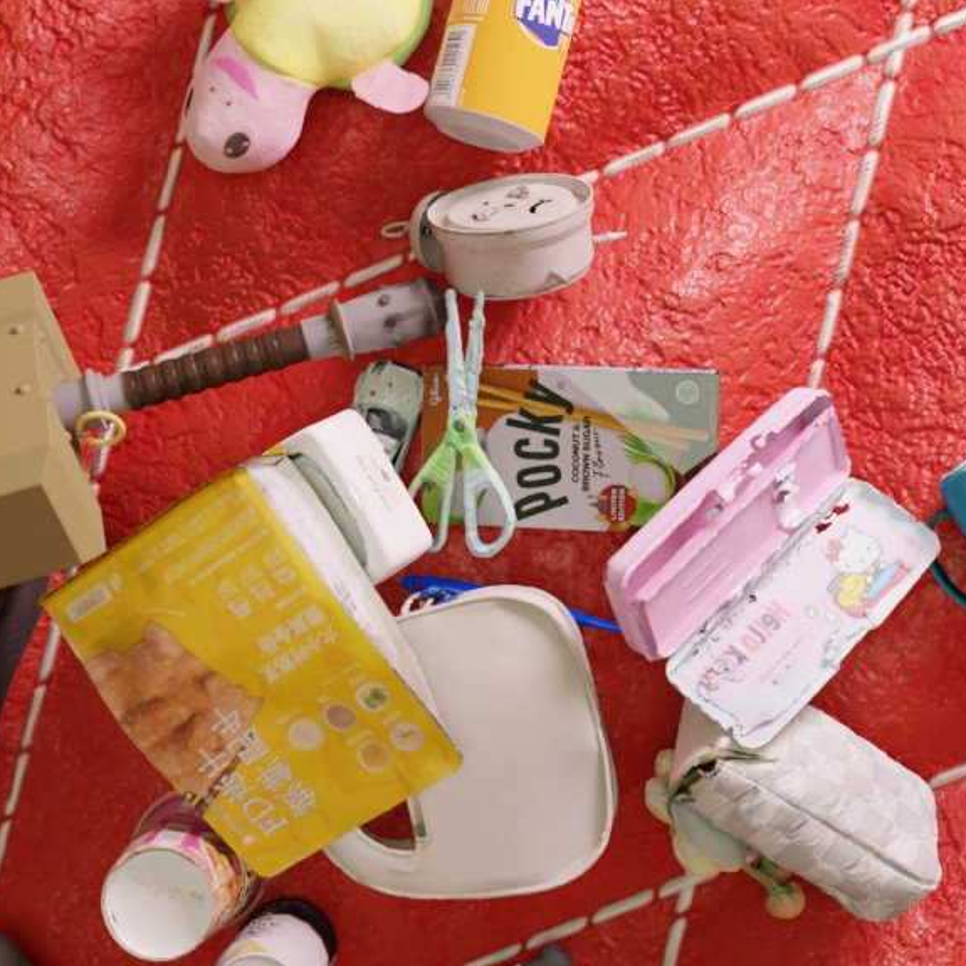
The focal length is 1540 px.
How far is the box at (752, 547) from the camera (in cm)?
93.6
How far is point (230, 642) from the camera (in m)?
0.884
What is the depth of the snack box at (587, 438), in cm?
97.9
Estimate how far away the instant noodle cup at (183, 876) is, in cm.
96.8
